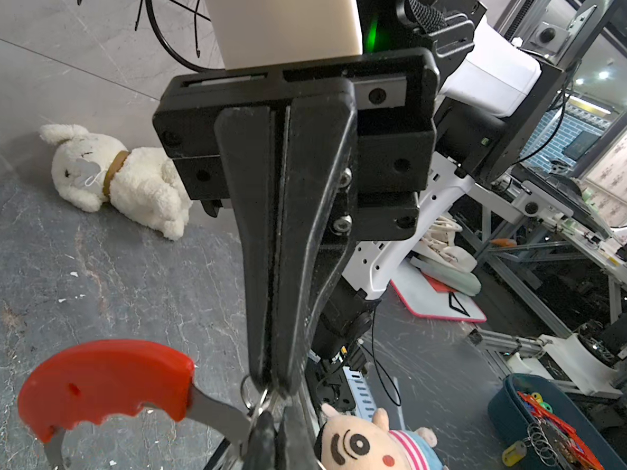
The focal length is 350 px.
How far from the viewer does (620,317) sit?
92.1 cm

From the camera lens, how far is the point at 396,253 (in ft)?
1.55

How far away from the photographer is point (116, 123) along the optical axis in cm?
60.0

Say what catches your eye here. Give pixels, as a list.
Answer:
- red strip (107, 385)
- small silver ring (249, 391)

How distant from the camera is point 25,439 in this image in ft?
1.01

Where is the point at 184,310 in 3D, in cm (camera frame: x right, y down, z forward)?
(-19.6, 10.6, 51.8)

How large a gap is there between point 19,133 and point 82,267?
0.916 feet

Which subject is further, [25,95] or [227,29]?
[25,95]

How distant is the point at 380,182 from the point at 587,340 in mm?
1035

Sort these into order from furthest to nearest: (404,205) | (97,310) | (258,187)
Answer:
(97,310) > (404,205) > (258,187)

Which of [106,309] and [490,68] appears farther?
[106,309]

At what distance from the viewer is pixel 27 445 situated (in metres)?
0.30

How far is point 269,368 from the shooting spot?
0.09 meters

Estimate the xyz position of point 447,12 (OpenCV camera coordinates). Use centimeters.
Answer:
(7.8, -12.4, 22.0)

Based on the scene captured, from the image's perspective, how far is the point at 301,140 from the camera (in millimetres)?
103

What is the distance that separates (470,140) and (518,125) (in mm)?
45

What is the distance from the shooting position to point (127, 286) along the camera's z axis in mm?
498
